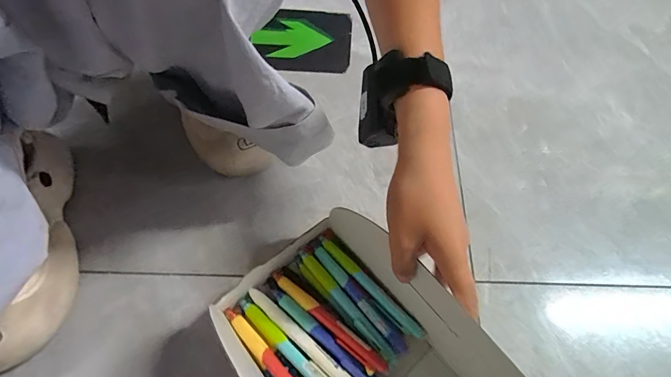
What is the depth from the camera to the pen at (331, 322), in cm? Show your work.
Edge pixels: (273, 275), (386, 372)
True span across the line of sight ≈ 13.9 cm
Apparent span = √((386 − 273)² + (372 − 275)²) = 149 px
Focal length ≈ 370 px
Distance from the camera = focal length × true span / apparent span = 370 × 13.9 / 149 = 34.5 cm
